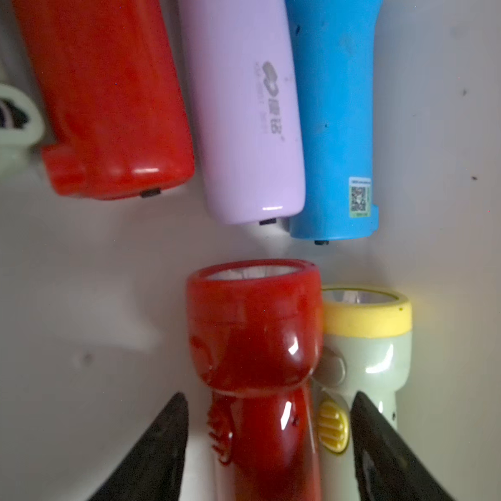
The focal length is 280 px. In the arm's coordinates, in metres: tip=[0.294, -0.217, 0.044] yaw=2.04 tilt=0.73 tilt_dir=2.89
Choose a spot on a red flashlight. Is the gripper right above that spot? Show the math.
Red flashlight: pixel (98, 46)
Spot straight below the gripper: (267, 403)
Error right in the image ≈ -0.052 m
Error up in the image ≈ 0.092 m
Image right, in the arm's axes = (cos(yaw), sin(yaw)) = (cos(2.04), sin(2.04)) = (-0.452, 0.892)
Image up, in the arm's axes = (-sin(yaw), cos(yaw)) = (-0.892, -0.452)
Move = error right × image right + error up × image up = -0.052 × (-0.452, 0.892) + 0.092 × (-0.892, -0.452) = (-0.059, -0.088) m
Goal = tip + move = (0.294, -0.217) + (-0.059, -0.088) = (0.235, -0.305) m
Length of the move = √((-0.059)² + (-0.088)²) = 0.106 m
Lined up (within 0.02 m)? 0.106 ≥ 0.02, so no
